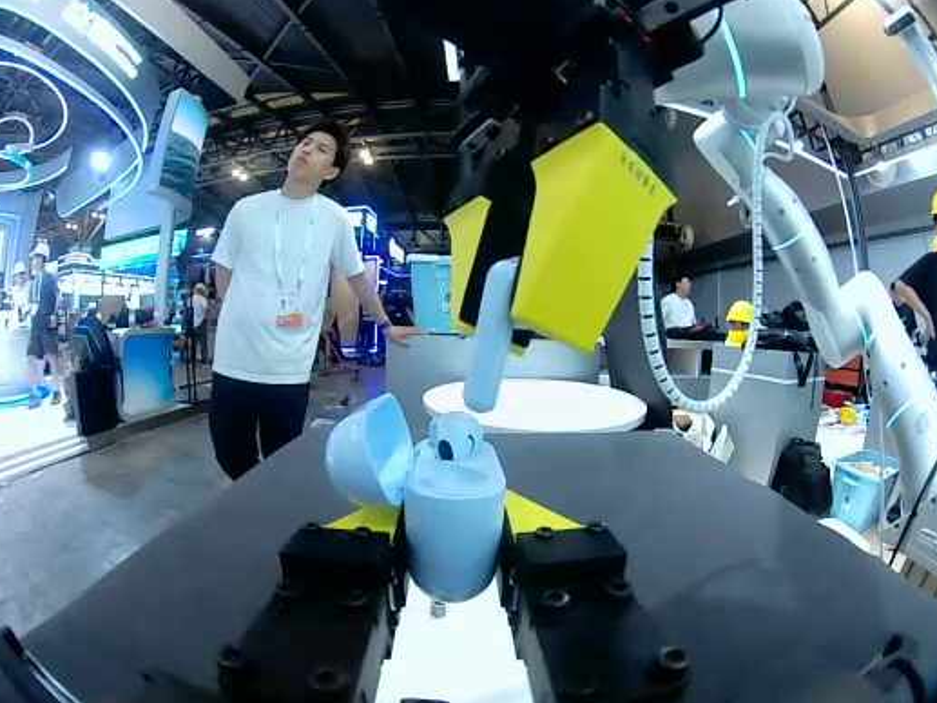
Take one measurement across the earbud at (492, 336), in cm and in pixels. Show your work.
Physical size ≈ 3.1 cm
Opposite edges: (478, 413), (508, 260)
Apparent size = √((508 - 478)² + (413 - 260)²) = 156 px
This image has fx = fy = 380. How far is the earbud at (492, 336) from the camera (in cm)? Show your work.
Depth = focal length × physical size / apparent size = 380 × 3.1 / 156 = 7.6 cm
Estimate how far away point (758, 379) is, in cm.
147.2
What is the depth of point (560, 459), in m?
0.525
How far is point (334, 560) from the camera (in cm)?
6.8
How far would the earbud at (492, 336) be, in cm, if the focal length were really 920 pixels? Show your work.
Depth = focal length × physical size / apparent size = 920 × 3.1 / 156 = 18.3 cm
